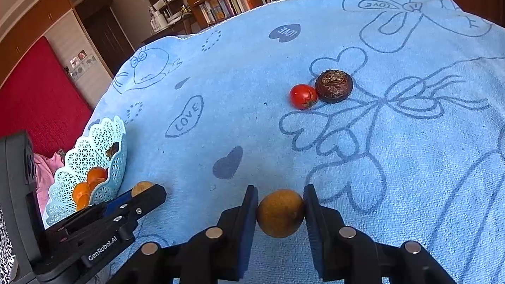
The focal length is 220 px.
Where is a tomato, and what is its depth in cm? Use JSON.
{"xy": [302, 96], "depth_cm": 20.9}
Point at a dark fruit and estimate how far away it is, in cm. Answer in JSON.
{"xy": [334, 86], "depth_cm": 20.3}
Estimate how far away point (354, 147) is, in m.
0.170
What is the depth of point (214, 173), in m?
0.202
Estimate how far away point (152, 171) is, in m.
0.237
